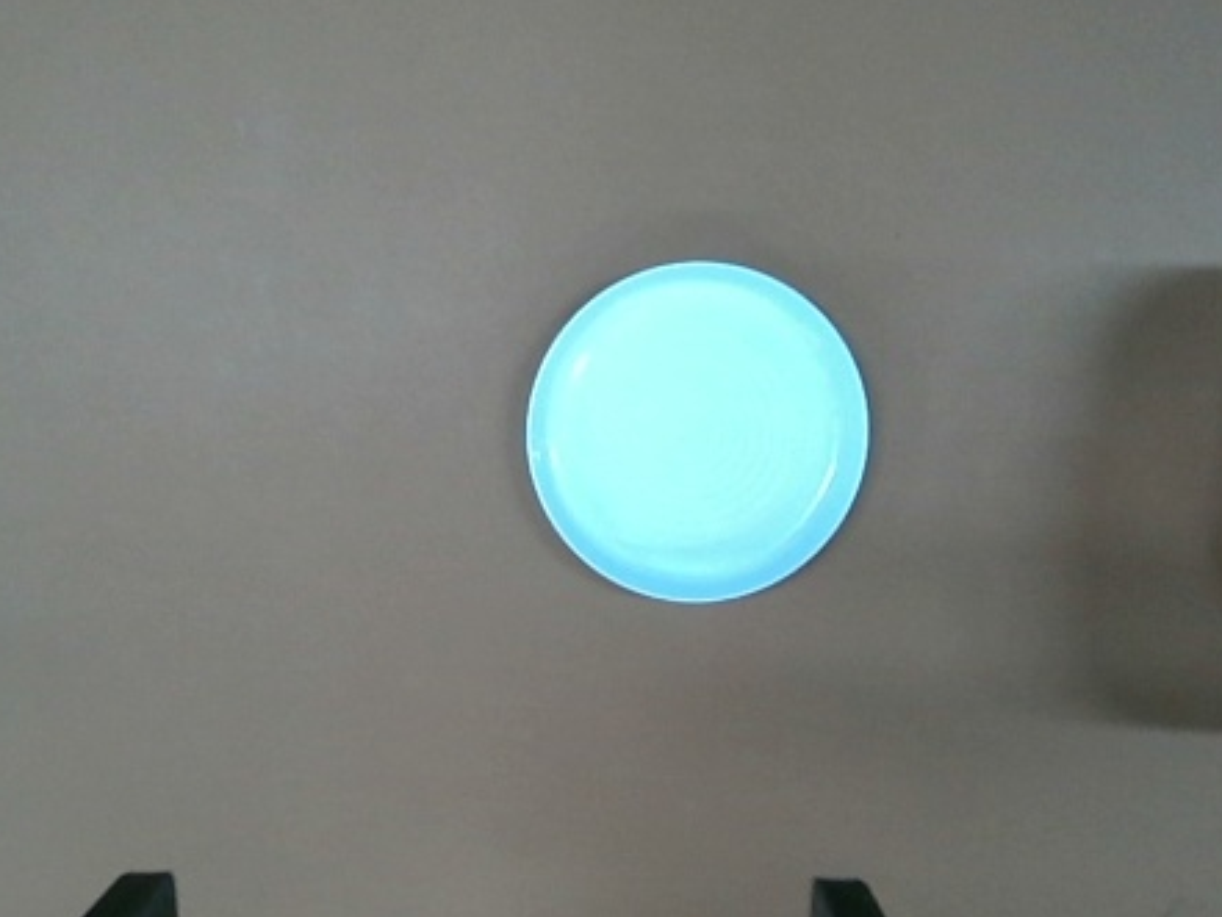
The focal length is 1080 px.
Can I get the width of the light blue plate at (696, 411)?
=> Approximately 18.6 cm.
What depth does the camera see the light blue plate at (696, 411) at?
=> Approximately 59.9 cm.
